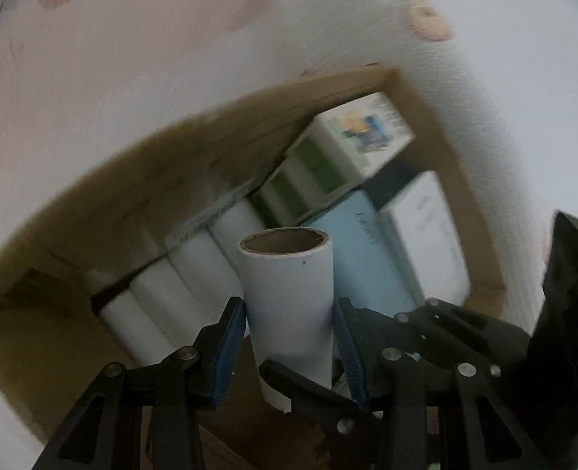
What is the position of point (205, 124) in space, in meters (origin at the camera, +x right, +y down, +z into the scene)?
(-0.036, -0.047, 0.099)

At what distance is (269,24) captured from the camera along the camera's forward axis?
0.823 feet

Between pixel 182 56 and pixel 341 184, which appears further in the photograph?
pixel 182 56

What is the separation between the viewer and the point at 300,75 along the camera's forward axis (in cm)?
27.9

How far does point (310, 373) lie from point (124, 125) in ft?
0.97

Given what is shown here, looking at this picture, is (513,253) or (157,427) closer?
(157,427)

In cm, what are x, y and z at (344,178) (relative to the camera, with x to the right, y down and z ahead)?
(3.5, -3.6, 16.0)

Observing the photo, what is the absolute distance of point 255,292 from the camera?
11.1cm

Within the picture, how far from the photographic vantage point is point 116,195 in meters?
0.09

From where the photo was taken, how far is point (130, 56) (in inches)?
8.71

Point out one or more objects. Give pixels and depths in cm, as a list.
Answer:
- rolls (185,293): 20.3 cm
- cardboard box (459,177): 18.5 cm
- white roll (288,295): 10.6 cm

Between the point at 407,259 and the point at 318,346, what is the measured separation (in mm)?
101

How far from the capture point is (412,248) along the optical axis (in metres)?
0.17

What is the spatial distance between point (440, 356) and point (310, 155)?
14.5 centimetres

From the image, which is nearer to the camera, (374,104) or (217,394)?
(217,394)

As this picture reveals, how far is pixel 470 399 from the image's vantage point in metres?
0.05

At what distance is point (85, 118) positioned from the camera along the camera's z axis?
0.675 ft

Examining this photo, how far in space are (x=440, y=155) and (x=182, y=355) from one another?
0.744 feet
